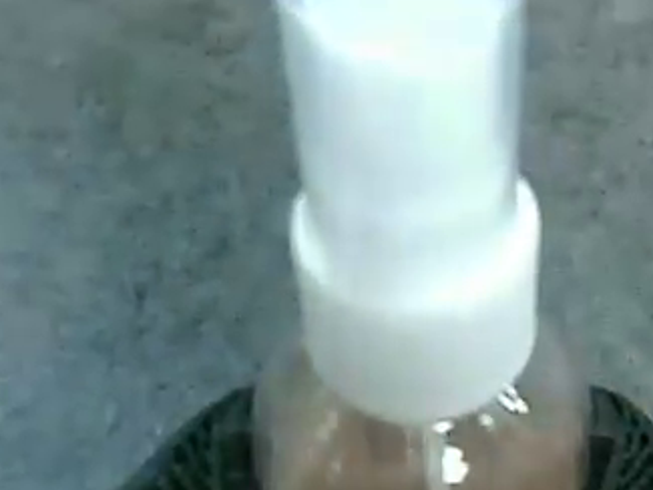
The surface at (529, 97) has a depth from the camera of twenty-three centimetres.
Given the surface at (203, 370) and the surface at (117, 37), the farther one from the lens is the surface at (117, 37).
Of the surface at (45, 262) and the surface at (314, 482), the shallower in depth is the surface at (314, 482).
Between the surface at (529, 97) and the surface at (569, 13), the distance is three centimetres.
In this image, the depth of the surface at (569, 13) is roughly twenty-four centimetres.
